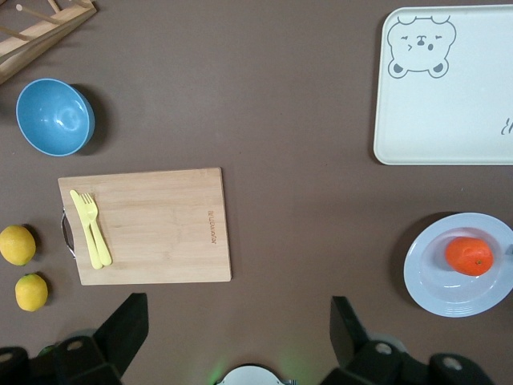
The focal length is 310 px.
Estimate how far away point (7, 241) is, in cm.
62.1
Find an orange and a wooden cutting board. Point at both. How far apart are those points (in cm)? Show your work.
Orange: at (469, 256), depth ~ 57.3 cm
Wooden cutting board: at (163, 218), depth ~ 62.6 cm
Gap across the image ~ 58.9 cm
Depth gap = 62.6 - 57.3 = 5.3 cm
Total distance = sqrt(gap across the image**2 + depth gap**2) = sqrt(58.9**2 + 5.3**2) = 59.1 cm
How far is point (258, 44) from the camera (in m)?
0.552
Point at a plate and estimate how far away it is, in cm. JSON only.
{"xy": [447, 293], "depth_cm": 63.6}
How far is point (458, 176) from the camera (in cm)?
58.8
